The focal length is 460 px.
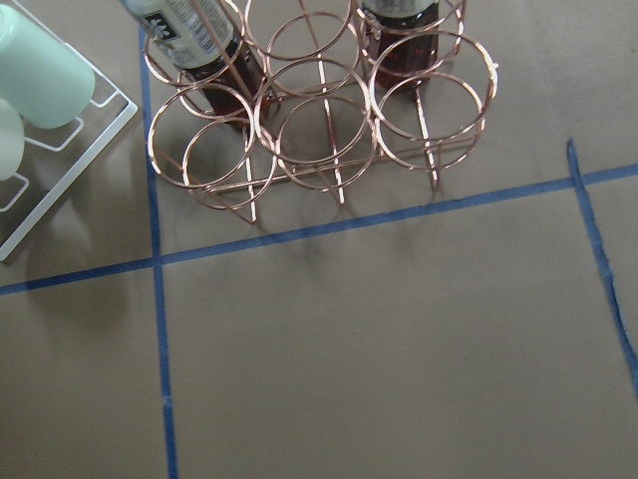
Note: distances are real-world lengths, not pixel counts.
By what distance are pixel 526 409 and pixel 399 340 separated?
114 millimetres

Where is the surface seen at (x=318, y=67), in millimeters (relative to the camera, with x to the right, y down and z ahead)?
(-1, -178, 474)

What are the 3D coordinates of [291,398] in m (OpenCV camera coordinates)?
(-0.025, 0.139, 0.412)

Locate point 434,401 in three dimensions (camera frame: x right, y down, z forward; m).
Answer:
(0.096, 0.133, 0.388)

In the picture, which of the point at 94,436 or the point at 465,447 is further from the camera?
the point at 94,436

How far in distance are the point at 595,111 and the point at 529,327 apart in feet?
0.664

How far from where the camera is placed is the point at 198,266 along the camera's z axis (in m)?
0.455

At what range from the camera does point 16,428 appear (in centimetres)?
45.7

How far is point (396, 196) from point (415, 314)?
4.33 inches

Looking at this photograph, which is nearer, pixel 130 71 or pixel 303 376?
pixel 303 376

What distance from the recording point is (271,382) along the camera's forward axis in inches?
16.45

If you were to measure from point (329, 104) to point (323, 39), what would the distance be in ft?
0.241

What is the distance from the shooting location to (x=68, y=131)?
1.690 feet

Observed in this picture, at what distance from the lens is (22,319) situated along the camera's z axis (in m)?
0.481

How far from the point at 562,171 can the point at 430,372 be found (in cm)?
21.1

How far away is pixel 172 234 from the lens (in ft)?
1.535

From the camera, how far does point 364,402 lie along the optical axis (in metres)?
0.399

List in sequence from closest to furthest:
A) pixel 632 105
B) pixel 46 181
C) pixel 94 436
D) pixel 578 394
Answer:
pixel 578 394 → pixel 632 105 → pixel 94 436 → pixel 46 181

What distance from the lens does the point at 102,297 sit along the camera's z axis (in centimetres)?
46.8

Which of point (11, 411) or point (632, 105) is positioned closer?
point (632, 105)

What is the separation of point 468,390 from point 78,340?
37.4 cm

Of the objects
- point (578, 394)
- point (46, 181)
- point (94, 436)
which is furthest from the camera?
point (46, 181)

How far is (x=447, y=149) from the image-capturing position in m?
0.432
